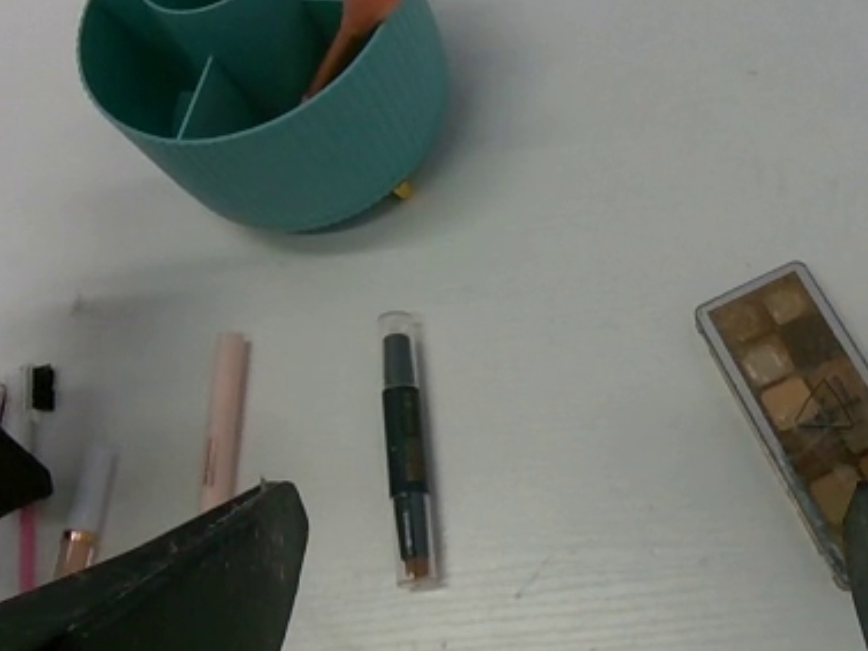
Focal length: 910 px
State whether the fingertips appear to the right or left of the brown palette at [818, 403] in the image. left
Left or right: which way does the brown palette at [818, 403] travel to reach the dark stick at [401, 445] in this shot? left
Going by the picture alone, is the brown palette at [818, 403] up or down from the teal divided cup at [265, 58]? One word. down
